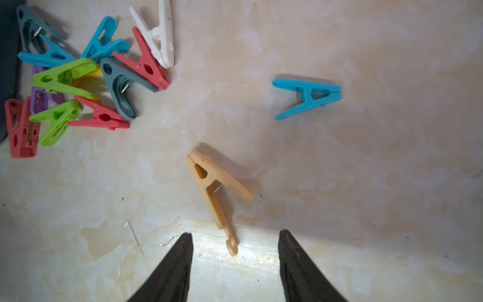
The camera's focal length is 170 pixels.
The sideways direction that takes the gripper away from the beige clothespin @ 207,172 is right.
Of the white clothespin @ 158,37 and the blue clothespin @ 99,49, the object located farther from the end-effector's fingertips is the blue clothespin.
